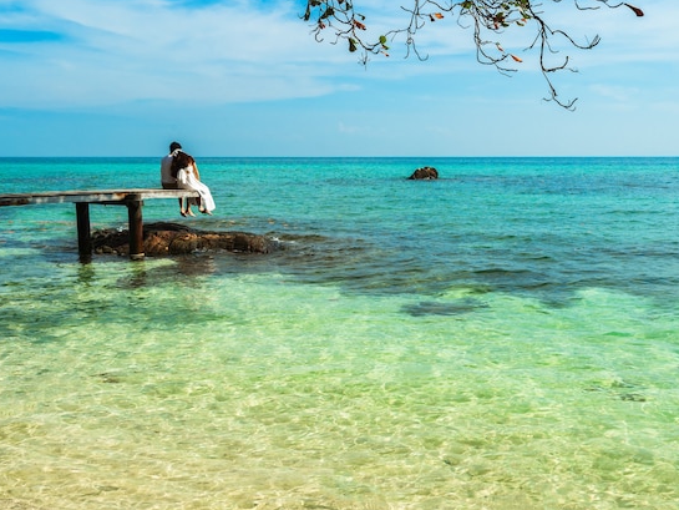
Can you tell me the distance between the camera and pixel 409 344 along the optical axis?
9.31 metres

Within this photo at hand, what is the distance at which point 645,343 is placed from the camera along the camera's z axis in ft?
30.9

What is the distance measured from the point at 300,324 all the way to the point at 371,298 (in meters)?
2.21

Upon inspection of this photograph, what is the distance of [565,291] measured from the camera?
13.0 metres

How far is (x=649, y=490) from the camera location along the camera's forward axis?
5.36m

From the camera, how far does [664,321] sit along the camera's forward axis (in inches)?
418

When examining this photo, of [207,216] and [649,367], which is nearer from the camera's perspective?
[649,367]

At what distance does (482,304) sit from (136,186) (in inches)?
1921

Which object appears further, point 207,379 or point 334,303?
point 334,303

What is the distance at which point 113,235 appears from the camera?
60.4 ft

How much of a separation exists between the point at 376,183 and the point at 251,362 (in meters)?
53.1

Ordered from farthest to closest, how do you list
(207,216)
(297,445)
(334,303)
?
(207,216) > (334,303) > (297,445)

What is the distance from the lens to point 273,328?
33.3 ft

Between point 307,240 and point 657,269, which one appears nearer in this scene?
point 657,269

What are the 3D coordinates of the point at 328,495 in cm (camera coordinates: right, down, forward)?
(-8, 177, 519)

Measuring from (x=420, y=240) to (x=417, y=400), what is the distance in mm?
13800

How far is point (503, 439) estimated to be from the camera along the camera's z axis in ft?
20.5

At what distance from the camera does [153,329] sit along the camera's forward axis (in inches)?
395

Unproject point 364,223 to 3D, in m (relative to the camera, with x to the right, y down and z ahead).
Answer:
(0.90, -1.12, 25.51)

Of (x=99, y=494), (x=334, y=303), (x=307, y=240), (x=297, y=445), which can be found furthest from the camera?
(x=307, y=240)

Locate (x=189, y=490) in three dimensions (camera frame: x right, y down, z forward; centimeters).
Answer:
(-111, 175, 523)

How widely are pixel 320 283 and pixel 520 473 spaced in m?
8.30

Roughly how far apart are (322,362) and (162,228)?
11283 mm
